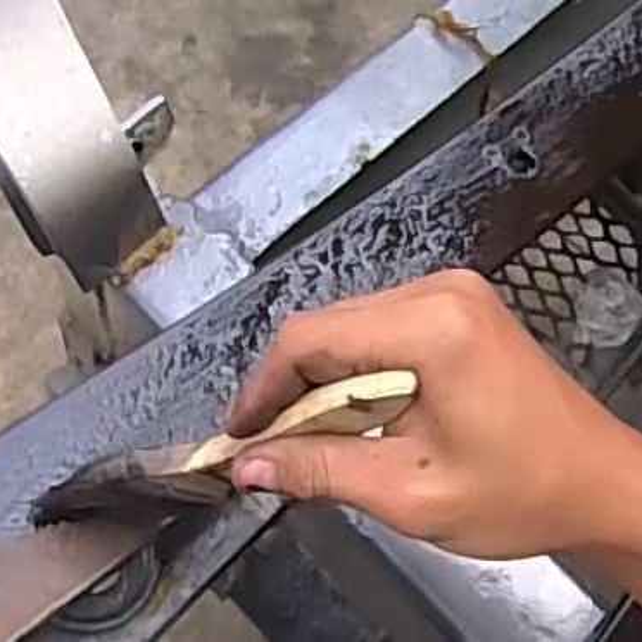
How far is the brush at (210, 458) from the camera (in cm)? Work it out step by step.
Opposite edges: (29, 522), (417, 395)
Actual size across the view ~ 12.5 cm
Size in pixels = sqrt((417 - 29)**2 + (522 - 395)**2) = 408 px
Focal length ~ 970 px
Depth = focal length * actual size / size in pixels = 970 * 12.5 / 408 = 29.7 cm
